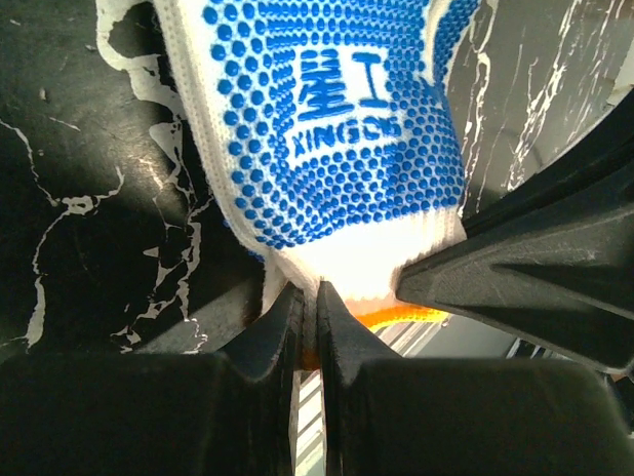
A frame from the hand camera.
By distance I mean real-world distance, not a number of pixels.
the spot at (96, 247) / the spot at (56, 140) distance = 0.029 meters.
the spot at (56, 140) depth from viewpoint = 0.086 meters.
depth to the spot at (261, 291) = 0.160 meters.
